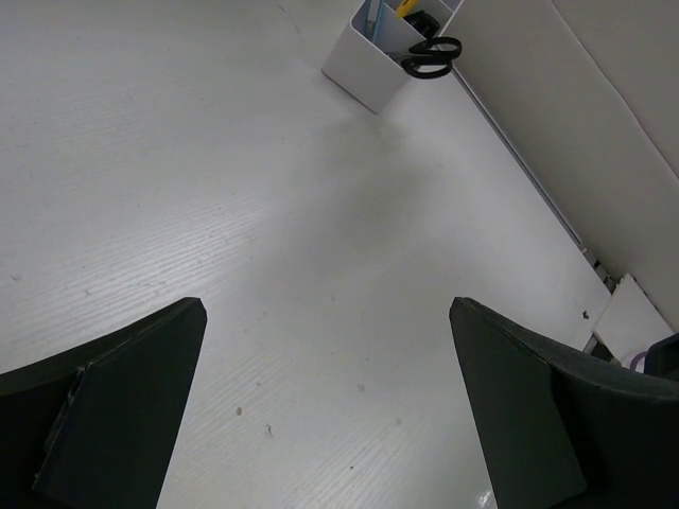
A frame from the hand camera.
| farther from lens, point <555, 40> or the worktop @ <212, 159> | point <555, 40> |
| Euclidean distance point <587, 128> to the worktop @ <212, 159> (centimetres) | 57.0 |
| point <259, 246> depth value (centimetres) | 36.7 |
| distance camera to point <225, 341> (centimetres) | 31.9 |
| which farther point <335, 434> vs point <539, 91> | point <539, 91> |
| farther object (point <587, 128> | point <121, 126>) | point <587, 128> |
